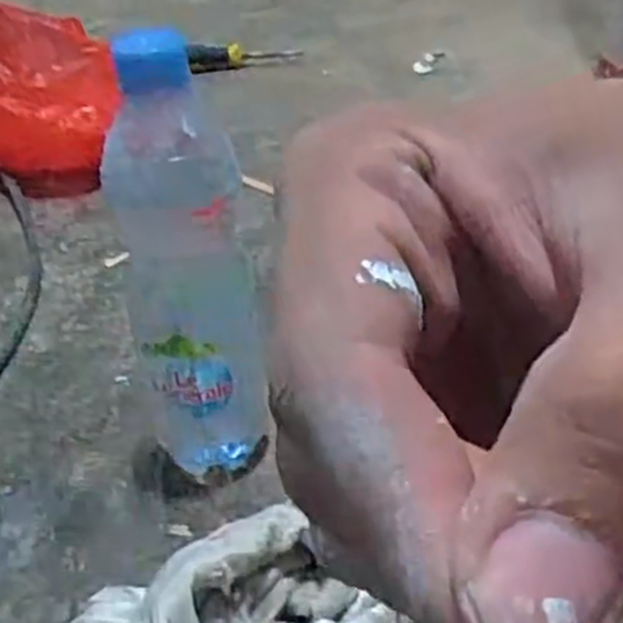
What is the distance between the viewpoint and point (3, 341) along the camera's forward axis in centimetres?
61.9

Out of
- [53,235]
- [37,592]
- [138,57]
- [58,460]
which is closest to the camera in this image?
[138,57]

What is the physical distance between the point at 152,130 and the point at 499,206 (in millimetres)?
289

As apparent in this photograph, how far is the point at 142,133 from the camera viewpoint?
392mm

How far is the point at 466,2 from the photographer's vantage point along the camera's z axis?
1.18 meters

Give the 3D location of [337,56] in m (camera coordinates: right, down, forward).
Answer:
(0.029, -0.296, 1.039)

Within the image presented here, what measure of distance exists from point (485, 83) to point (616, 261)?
915 mm

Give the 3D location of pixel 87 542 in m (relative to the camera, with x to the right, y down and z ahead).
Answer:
(-0.118, 0.122, 0.459)

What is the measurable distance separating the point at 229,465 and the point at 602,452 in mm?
419

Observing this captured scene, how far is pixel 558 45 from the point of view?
1.02 meters

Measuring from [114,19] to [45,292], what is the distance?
2.343 feet

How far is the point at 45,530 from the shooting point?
0.47m

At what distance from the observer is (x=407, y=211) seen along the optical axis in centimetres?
13.0

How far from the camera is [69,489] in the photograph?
491 millimetres

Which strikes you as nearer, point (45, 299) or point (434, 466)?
point (434, 466)

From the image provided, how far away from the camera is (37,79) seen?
0.78 m

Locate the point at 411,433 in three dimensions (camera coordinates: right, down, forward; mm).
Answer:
(12, 15, 107)

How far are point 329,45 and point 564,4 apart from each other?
1.034 ft

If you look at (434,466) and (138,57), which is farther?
(138,57)

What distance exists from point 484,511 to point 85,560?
39.2cm

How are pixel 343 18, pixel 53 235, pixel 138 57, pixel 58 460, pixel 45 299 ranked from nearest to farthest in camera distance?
1. pixel 138 57
2. pixel 58 460
3. pixel 45 299
4. pixel 53 235
5. pixel 343 18

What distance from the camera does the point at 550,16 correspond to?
3.628 feet
